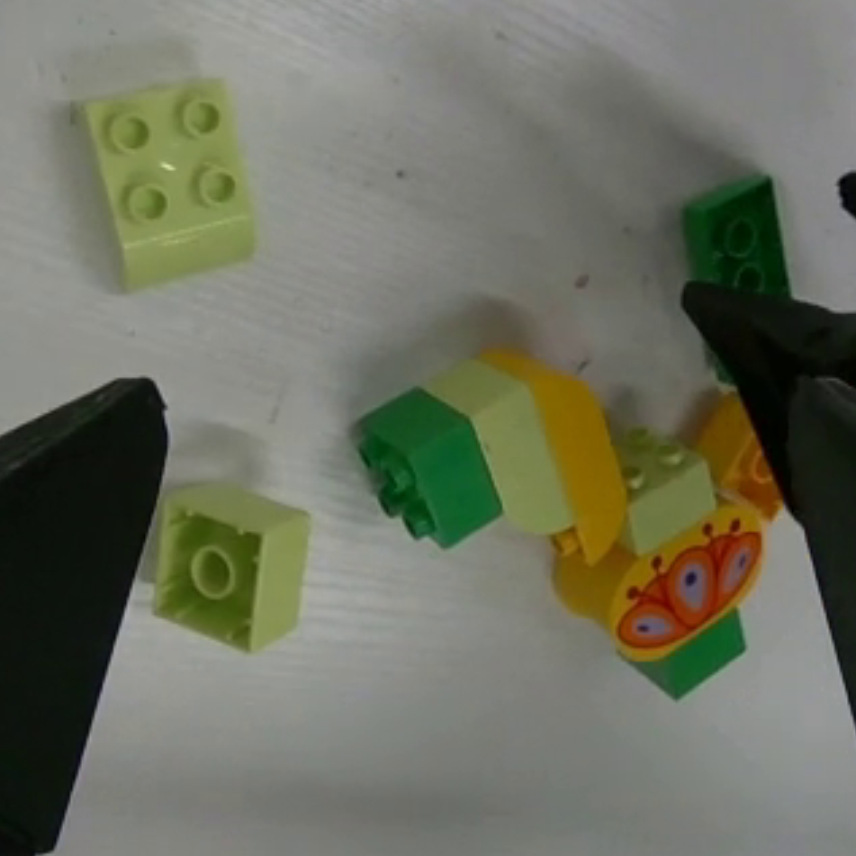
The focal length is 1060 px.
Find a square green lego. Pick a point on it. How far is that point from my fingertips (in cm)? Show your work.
Where the fingertips would meet: at (468, 403), depth ≈ 14.9 cm
Square green lego: at (236, 549), depth ≈ 25.4 cm
Forward = object depth - fingertip depth = 25.4 - 14.9 = 10.5 cm
Right of the fingertips ≈ -6.0 cm
Down from the fingertips ≈ 4.7 cm
Total distance = sqrt(forward^2 + right^2 + down^2) = sqrt(10.5^2 + (-6.0)^2 + 4.7^2) = 13.0 cm
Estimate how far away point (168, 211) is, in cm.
23.7
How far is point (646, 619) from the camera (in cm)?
32.5
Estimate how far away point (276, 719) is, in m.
0.300
